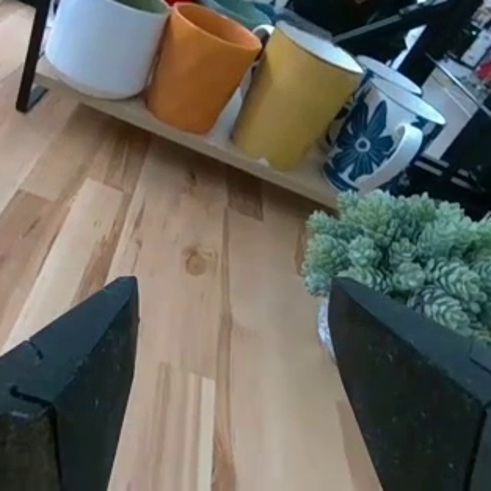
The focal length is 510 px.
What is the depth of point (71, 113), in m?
0.528
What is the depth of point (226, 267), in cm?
43.5
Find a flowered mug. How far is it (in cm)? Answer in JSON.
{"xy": [381, 143], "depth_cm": 48.2}
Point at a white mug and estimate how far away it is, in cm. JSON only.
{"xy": [109, 18], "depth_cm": 42.7}
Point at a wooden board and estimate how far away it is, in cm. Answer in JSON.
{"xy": [301, 179], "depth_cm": 52.1}
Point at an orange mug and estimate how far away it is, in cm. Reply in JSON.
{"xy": [210, 49], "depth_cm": 43.5}
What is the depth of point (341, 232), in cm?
36.6
